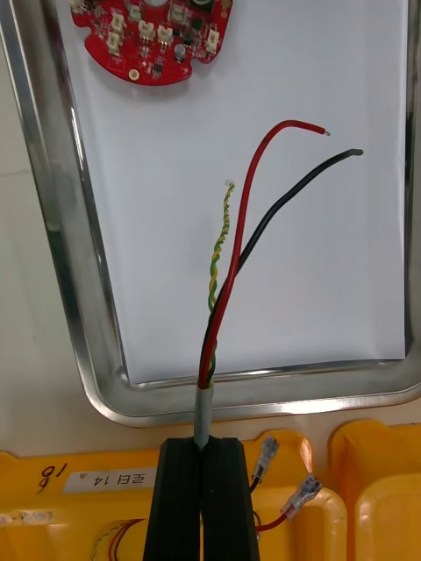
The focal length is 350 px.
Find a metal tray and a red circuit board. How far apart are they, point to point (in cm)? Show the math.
Metal tray: pixel (32, 41), depth: about 19.6 cm
Red circuit board: pixel (123, 39), depth: about 20.0 cm
Gap across the image: about 5.1 cm
Depth gap = 20.0 - 19.6 = 0.4 cm
Straight-line distance = sqrt(gap across the image^2 + depth gap^2) = sqrt(5.1^2 + 0.4^2) = 5.1 cm
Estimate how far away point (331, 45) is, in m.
0.212
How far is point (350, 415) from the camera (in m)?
0.280
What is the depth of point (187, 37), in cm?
20.1
